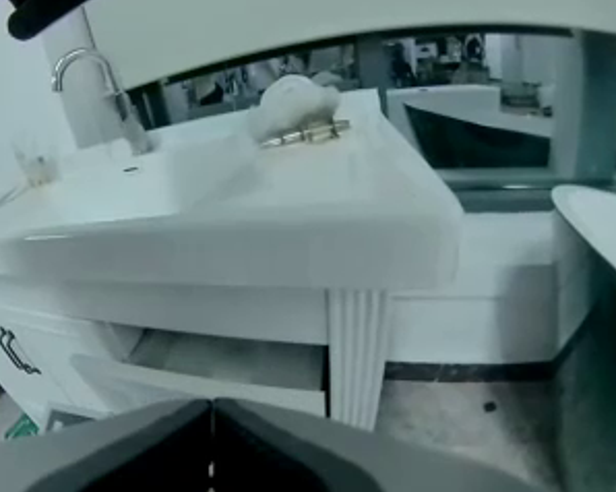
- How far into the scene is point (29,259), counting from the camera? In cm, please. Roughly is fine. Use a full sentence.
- Point (29,259) appears at a camera distance of 22 cm.
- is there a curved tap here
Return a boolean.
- True
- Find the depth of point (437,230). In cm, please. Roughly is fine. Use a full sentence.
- The estimated depth of point (437,230) from the camera is 17 cm.
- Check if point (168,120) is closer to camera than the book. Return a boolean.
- This image doesn't seem to have a book in it.
